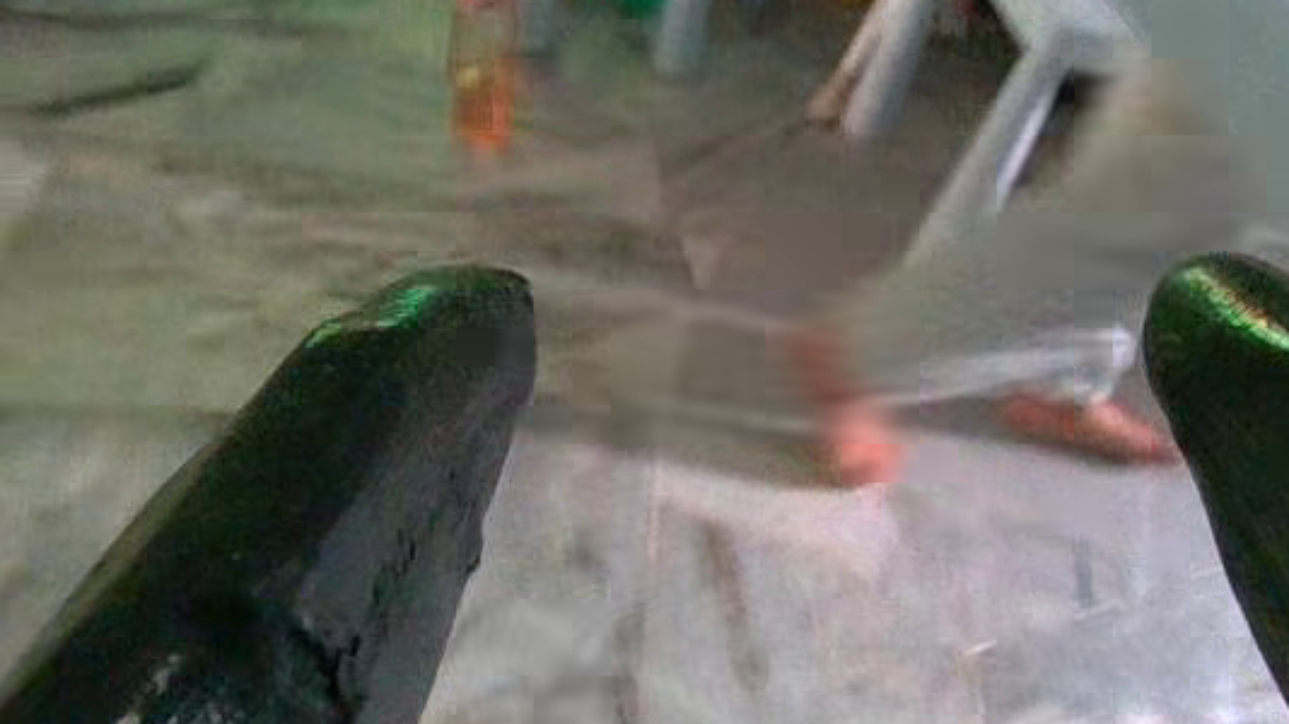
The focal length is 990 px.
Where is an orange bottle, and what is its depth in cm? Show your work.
Position in the image: (483, 39)
Edges: (450, 45), (515, 45)
Span in pixels = 515 - 450 = 65 px
Real span ≈ 8.0 cm
Depth = focal length * real span / span in pixels = 990 * 8.0 / 65 = 121.8 cm
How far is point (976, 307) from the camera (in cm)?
89.6
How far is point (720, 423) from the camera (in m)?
1.074
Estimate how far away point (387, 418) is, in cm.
6.8
